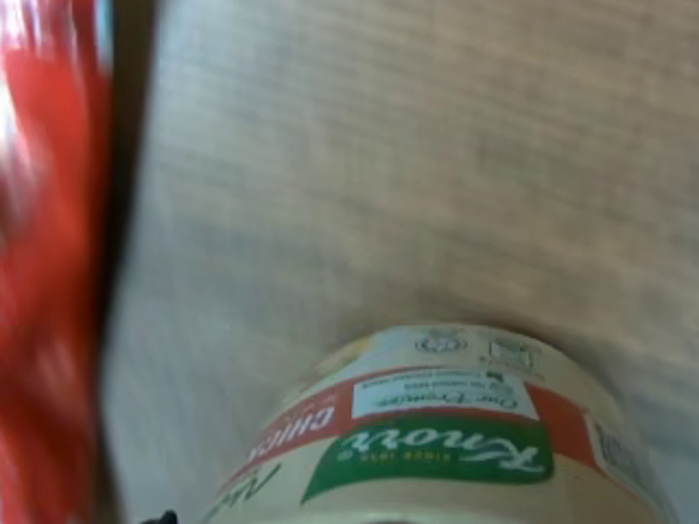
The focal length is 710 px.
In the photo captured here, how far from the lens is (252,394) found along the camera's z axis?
126 mm

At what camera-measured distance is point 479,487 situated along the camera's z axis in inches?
2.84

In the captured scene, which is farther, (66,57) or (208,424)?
(208,424)

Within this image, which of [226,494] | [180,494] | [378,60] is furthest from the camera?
[180,494]

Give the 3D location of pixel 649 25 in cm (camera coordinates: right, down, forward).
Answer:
(4.4, -3.5, 10.1)

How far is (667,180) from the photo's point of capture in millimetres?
105

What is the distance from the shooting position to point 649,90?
0.10 meters

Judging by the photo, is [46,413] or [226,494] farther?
[46,413]

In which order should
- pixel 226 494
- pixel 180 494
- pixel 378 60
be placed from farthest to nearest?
pixel 180 494
pixel 378 60
pixel 226 494

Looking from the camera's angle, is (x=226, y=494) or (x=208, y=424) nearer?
(x=226, y=494)

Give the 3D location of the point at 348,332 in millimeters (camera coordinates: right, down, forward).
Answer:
(0, 12, 120)

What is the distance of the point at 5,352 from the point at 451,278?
7.2cm

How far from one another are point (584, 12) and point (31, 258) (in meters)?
0.09

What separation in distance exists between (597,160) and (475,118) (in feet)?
0.07

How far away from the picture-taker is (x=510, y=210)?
111 millimetres

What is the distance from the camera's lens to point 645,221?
0.350 ft

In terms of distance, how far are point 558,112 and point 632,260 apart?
0.03 metres

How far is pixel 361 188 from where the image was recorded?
11.4 cm

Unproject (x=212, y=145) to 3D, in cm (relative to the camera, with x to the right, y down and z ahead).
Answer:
(-2.1, -1.9, 11.7)

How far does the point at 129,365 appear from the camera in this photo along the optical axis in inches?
5.09

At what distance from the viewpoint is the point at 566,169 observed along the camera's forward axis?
0.11 meters

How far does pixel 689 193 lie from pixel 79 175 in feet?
0.31

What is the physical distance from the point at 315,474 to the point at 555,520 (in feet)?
0.09
